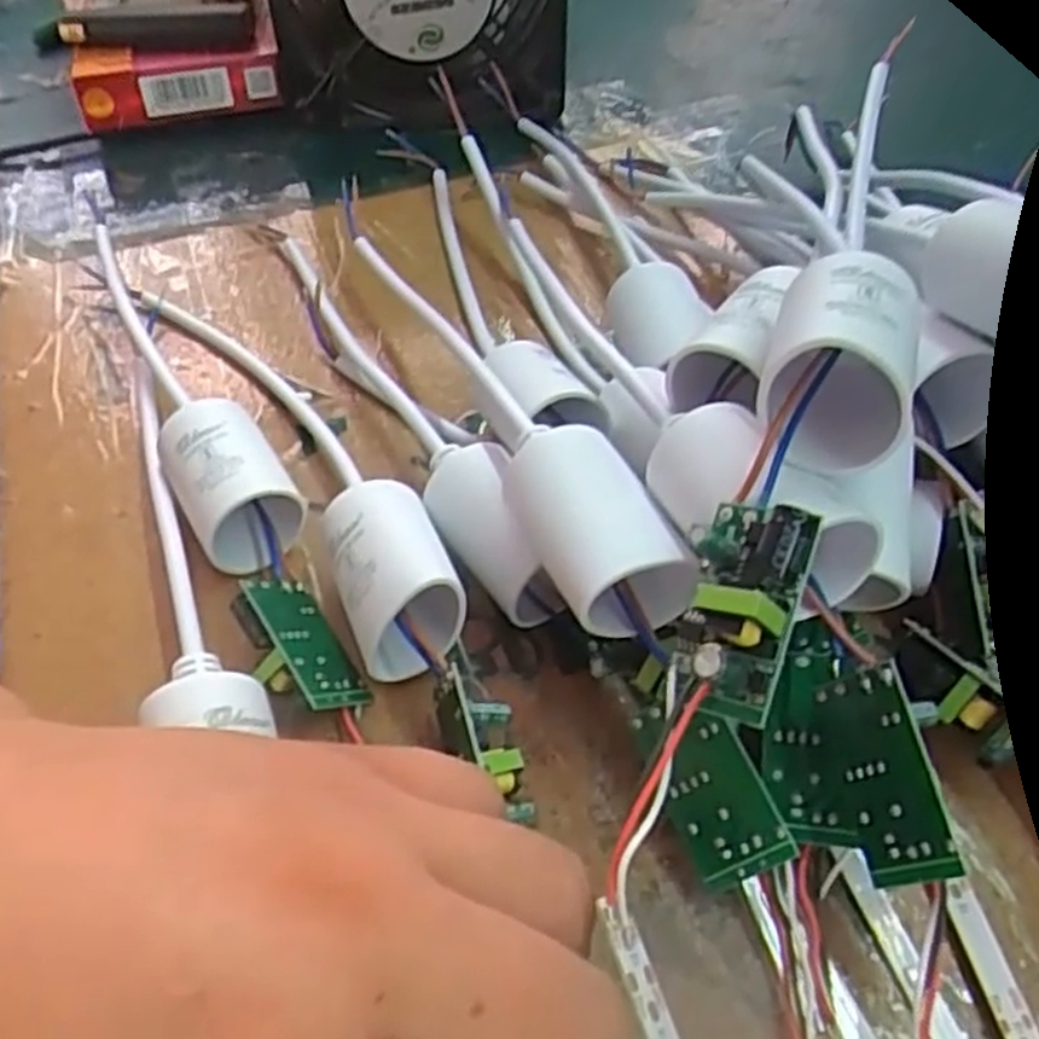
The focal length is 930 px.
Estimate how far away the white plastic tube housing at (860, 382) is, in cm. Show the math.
Opposite edges: (838, 251), (838, 473)
True size ≈ 4.3 cm
Size in pixels = 473 - 251 = 222 px
Depth = focal length * true size / size in pixels = 930 * 4.3 / 222 = 18.0 cm
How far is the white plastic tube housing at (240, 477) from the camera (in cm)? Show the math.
Opposite edges: (175, 409), (268, 564)
True size ≈ 4.9 cm
Size in pixels = sqrt((268 - 175)^2 + (564 - 409)^2) = 181 px
Depth = focal length * true size / size in pixels = 930 * 4.9 / 181 = 25.2 cm
